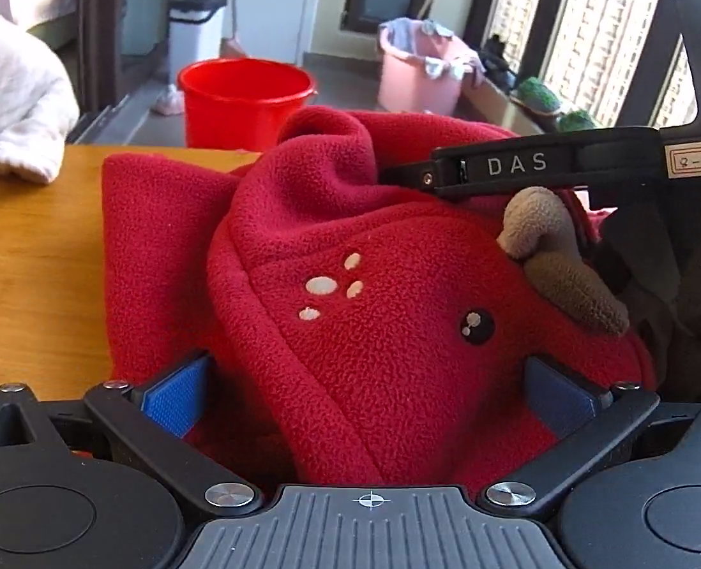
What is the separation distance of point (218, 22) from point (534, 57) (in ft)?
4.129

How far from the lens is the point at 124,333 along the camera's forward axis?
148 millimetres

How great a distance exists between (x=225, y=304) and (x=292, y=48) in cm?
230.5

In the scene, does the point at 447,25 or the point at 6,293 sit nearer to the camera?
the point at 6,293

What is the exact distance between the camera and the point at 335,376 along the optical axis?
12.7 centimetres

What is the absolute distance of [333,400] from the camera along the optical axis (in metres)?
0.124

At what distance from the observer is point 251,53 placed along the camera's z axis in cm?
209.8

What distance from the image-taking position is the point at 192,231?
0.171 metres

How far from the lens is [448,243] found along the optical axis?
15.2 centimetres

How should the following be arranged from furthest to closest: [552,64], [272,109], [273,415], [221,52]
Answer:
[221,52] → [552,64] → [272,109] → [273,415]

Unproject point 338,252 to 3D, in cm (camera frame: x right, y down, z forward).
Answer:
(-0.4, -1.0, 15.3)

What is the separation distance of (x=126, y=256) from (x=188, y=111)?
96.8 cm

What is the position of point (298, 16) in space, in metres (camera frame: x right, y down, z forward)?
(-0.258, -1.269, 2.017)

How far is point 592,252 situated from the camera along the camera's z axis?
0.596 feet

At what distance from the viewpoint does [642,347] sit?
14.9cm

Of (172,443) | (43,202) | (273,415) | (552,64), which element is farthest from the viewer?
(552,64)

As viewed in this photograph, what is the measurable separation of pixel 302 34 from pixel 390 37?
491mm

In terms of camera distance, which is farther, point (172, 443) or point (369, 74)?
point (369, 74)

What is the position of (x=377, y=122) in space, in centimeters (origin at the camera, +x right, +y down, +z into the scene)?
(1.1, -6.9, 19.5)

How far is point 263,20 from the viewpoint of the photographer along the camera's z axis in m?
1.994

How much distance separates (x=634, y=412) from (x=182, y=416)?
10.4 centimetres

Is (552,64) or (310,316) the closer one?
(310,316)

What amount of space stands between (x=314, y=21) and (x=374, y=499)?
2.403m
